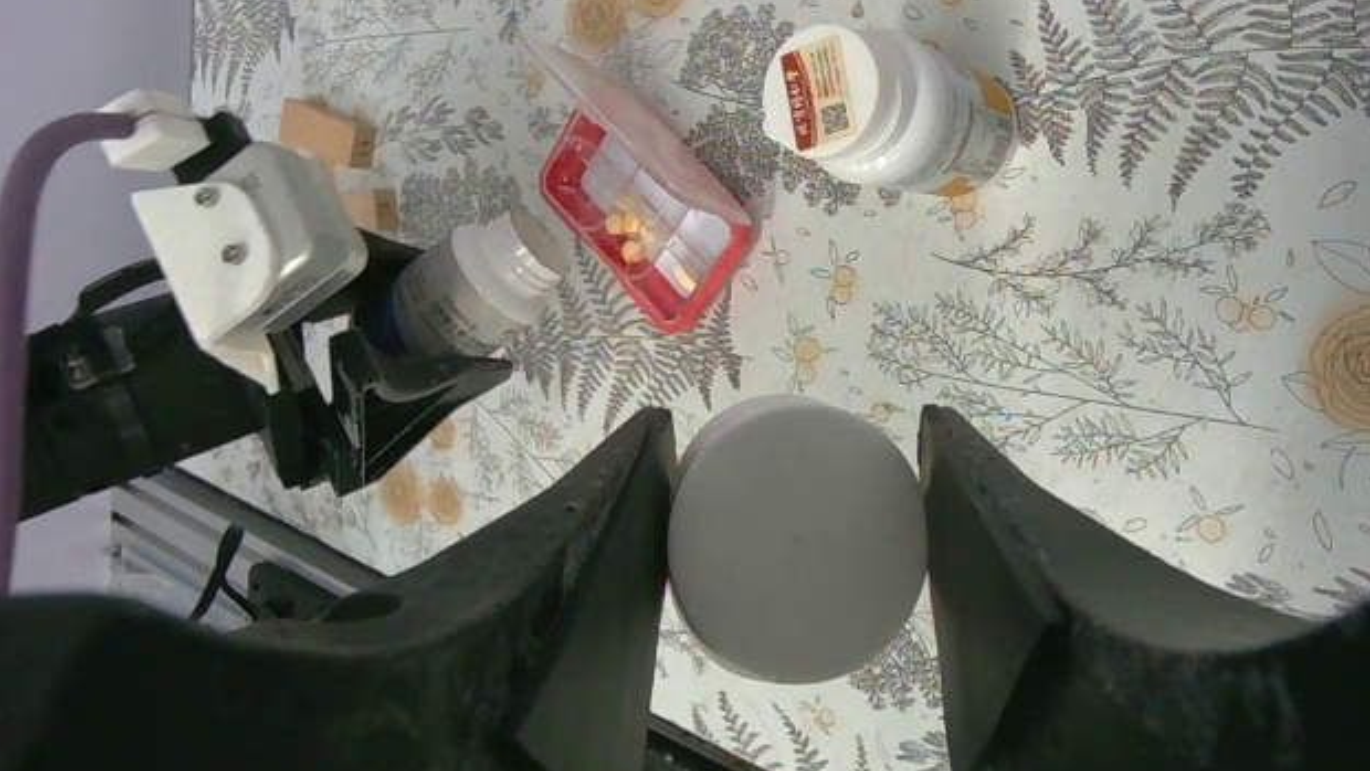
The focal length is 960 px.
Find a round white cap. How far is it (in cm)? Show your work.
Location: (796, 515)
Opposite edges: (770, 678), (825, 406)
Span in the image = √((825 - 770)² + (678 - 406)²) = 278 px
Real span ≈ 3.9 cm
Depth = focal length · real span / span in the image = 960 · 3.9 / 278 = 13.5 cm
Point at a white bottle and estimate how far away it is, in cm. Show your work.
Location: (887, 113)
Opposite edges: (857, 183), (921, 44)
Span in the image = √((921 - 857)² + (183 - 44)²) = 153 px
Real span ≈ 4.6 cm
Depth = focal length · real span / span in the image = 960 · 4.6 / 153 = 28.9 cm
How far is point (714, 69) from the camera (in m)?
0.432
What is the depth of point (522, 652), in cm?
7.2
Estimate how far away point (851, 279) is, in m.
0.402
